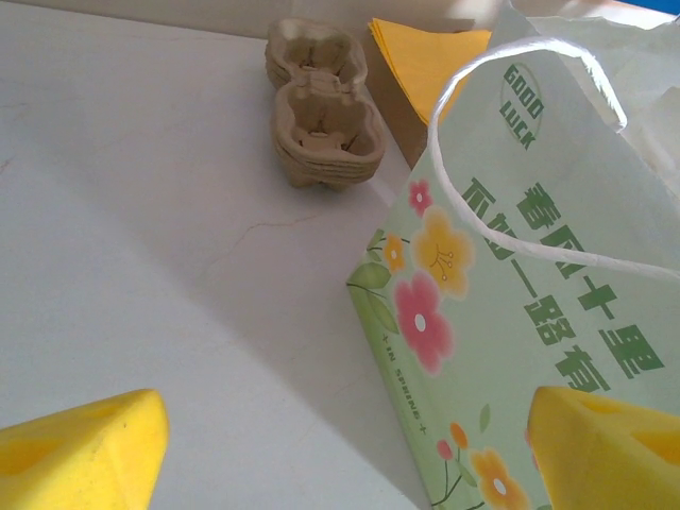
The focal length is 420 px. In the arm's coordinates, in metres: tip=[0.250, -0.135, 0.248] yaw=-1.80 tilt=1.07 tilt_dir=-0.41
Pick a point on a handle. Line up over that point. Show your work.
Handle: at (558, 255)
Spot straight below the gripper: (239, 492)
Gap right in the picture ≈ 0.071 m
Gap up in the picture ≈ 0.052 m
Picture right, in the arm's axes = (cos(yaw), sin(yaw)) = (cos(-1.80), sin(-1.80)) = (-0.227, -0.974)
Picture up, in the arm's axes = (-sin(yaw), cos(yaw)) = (0.974, -0.227)
Move = gap right × picture right + gap up × picture up = 0.071 × (-0.227, -0.974) + 0.052 × (0.974, -0.227) = (0.035, -0.081) m
New position = tip + move = (0.250, -0.135) + (0.035, -0.081) = (0.285, -0.216) m
Distance to move = √(0.035² + (-0.081)²) = 0.088 m
Lined up before the move (within 0.02 m)? 0.088 ≥ 0.02, so no
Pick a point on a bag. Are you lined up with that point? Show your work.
Bag: at (478, 316)
Spot straight below the gripper: (239, 492)
Gap right in the picture ≈ 0.103 m
Gap up in the picture ≈ 0.076 m
Picture right, in the arm's axes = (cos(yaw), sin(yaw)) = (cos(-1.80), sin(-1.80)) = (-0.227, -0.974)
Picture up, in the arm's axes = (-sin(yaw), cos(yaw)) = (0.974, -0.227)
Move = gap right × picture right + gap up × picture up = 0.103 × (-0.227, -0.974) + 0.076 × (0.974, -0.227) = (0.051, -0.118) m
New position = tip + move = (0.250, -0.135) + (0.051, -0.118) = (0.301, -0.253) m
Distance to move = √(0.051² + (-0.118)²) = 0.129 m
Lined up (within 0.02 m)? 0.129 ≥ 0.02, so no
